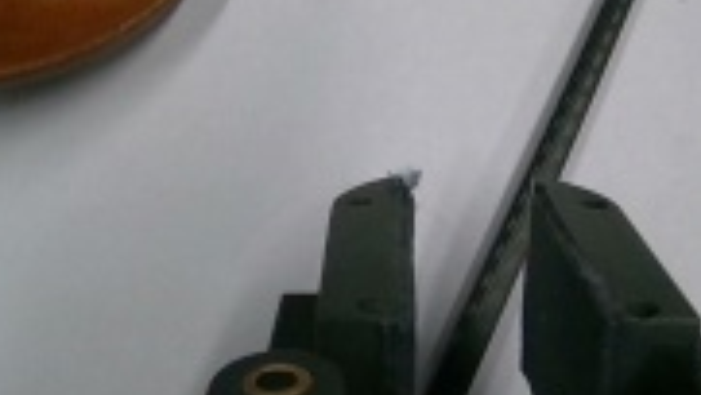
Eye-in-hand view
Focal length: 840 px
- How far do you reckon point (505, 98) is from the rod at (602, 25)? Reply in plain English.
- 2.4 cm
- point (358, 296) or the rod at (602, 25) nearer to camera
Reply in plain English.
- The closer one is point (358, 296).
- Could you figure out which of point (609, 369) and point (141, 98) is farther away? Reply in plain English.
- It's point (141, 98).
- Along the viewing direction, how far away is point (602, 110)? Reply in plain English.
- About 14.1 cm.
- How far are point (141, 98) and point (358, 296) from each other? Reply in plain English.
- About 7.9 cm.
